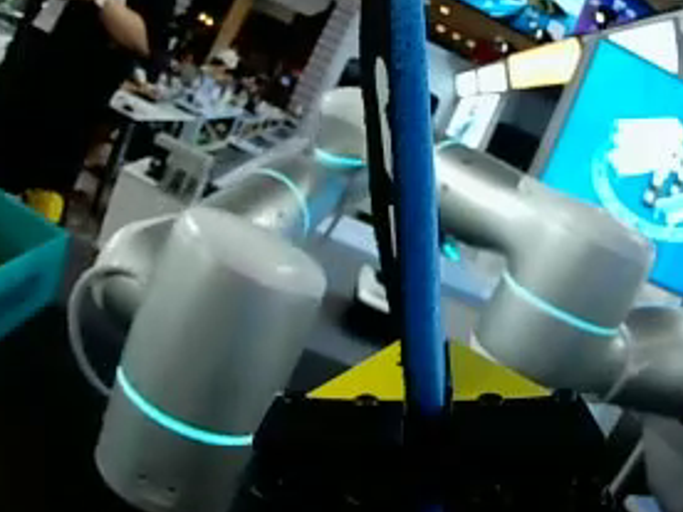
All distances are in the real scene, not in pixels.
dist the point at (634, 404) to the point at (219, 443):
0.40 m.
the point at (40, 6) depth from viewpoint:
1.19 m.
camera range to the point at (629, 453):
1.75 m.
distance from the point at (506, 127) to the point at (629, 453):
5.17 m.
